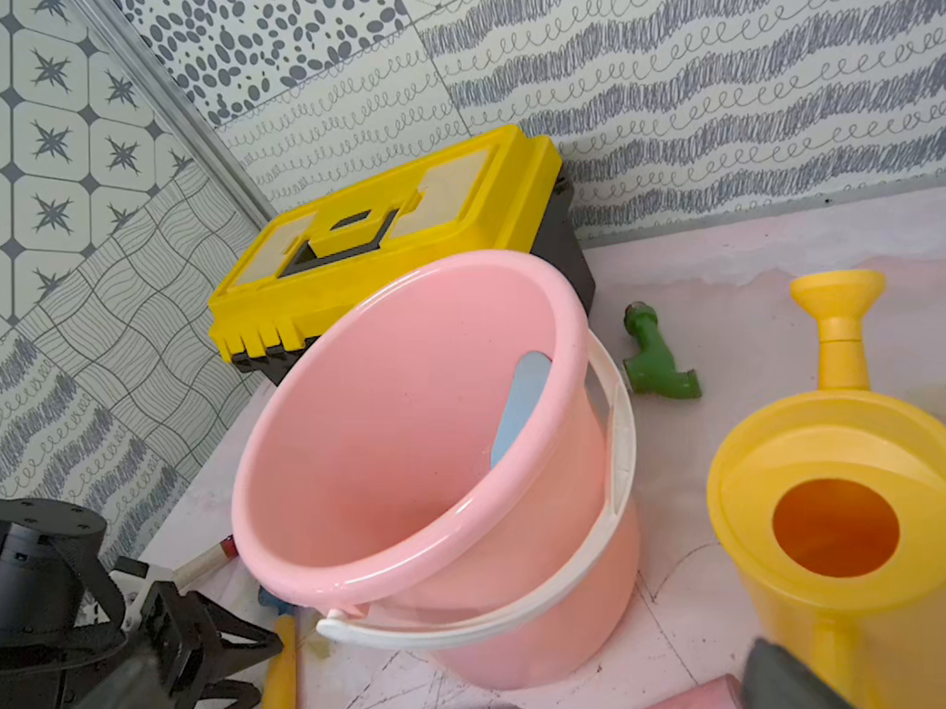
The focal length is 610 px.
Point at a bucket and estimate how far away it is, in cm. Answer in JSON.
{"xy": [453, 553], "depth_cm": 24.6}
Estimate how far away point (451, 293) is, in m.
0.403
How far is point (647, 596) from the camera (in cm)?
37.9
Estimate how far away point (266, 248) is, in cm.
64.5
